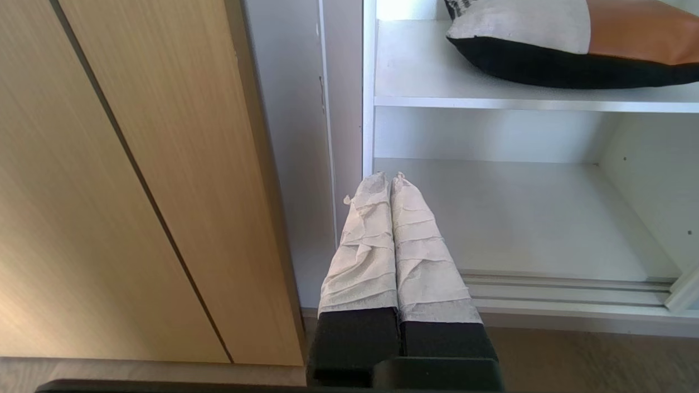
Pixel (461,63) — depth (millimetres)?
739mm.

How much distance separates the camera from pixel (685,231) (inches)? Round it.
33in.

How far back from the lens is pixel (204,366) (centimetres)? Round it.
82cm.

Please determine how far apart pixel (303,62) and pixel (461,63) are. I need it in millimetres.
397mm.

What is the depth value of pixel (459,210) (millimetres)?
1033mm.

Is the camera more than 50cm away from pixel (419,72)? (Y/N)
Y.

